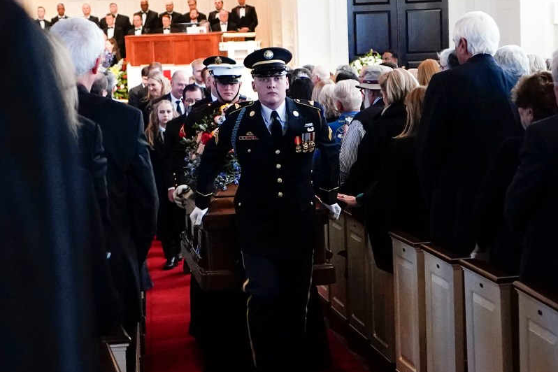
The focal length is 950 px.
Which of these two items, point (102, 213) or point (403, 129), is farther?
point (403, 129)

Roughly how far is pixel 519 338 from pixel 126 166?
180 cm

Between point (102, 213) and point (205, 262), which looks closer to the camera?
point (102, 213)

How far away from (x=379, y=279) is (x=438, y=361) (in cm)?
111

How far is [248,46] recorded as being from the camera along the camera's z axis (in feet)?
61.3

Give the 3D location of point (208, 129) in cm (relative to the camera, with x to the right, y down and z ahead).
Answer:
(-44, -36, 603)

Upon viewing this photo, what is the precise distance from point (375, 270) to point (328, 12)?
13900mm

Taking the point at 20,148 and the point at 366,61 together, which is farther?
the point at 366,61

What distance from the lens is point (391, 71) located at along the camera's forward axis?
18.0 ft

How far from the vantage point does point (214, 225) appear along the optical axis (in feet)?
18.2

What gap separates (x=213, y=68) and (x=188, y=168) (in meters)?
0.92

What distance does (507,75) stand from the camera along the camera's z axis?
482 centimetres

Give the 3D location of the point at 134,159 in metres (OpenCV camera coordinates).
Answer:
(-0.63, -0.11, 4.16)

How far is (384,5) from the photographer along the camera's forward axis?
19178mm

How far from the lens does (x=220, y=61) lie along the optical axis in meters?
7.43

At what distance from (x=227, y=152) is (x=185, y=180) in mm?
950

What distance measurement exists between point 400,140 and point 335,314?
82.6 inches

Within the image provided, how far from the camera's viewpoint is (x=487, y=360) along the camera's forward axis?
408 cm

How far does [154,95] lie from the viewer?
1011cm

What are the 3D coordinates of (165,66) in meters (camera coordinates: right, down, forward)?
(-2.25, -2.36, 18.90)

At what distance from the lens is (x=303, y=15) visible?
750 inches

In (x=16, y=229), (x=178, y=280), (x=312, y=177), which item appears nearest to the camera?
(x=16, y=229)

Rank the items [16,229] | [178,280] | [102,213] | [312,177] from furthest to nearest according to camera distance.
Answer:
[178,280]
[312,177]
[102,213]
[16,229]
